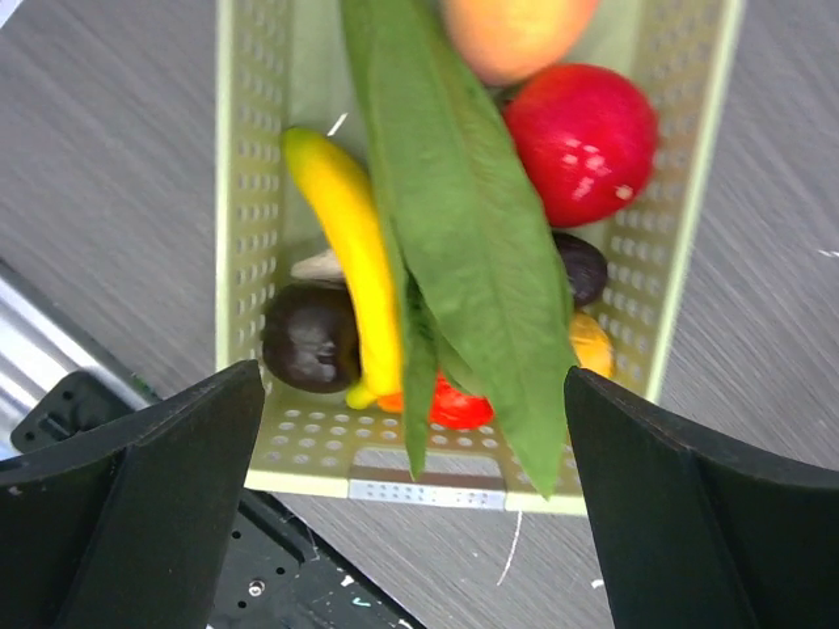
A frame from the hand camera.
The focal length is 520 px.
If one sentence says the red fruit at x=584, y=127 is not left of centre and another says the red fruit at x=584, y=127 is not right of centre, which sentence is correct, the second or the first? the first
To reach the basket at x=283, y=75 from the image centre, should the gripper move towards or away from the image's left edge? towards
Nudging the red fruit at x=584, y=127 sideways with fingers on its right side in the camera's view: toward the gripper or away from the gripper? toward the gripper
